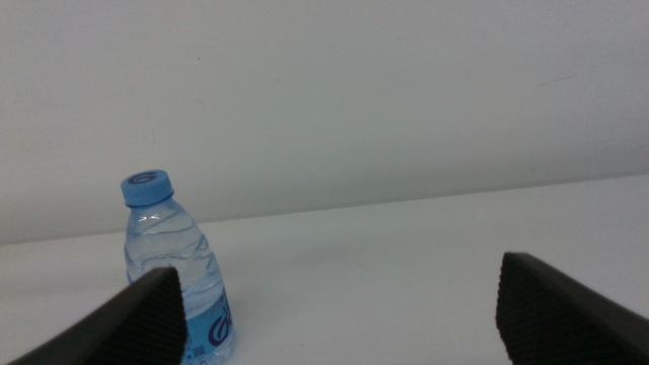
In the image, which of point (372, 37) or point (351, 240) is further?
point (372, 37)

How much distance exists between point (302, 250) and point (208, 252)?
0.18m

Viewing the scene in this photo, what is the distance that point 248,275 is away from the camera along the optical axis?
0.49m

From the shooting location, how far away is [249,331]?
406 mm

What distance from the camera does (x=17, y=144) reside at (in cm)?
61.7

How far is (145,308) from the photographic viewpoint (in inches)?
4.02

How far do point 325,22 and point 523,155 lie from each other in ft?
1.11

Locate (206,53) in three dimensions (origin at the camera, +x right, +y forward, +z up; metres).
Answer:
(-0.141, 0.583, 0.167)

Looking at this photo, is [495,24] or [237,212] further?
[237,212]

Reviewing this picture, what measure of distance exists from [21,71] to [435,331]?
0.58 metres

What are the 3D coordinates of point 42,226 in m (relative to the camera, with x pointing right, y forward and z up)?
(-0.399, 0.667, -0.060)

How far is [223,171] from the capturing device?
64.8 centimetres

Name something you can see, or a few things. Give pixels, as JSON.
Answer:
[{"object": "water bottle", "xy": [170, 239]}]

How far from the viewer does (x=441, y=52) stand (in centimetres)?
59.5

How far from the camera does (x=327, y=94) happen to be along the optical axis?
61.2 cm

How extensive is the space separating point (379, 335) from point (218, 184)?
357 mm

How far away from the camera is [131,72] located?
23.17 inches

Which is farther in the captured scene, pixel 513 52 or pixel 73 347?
pixel 513 52
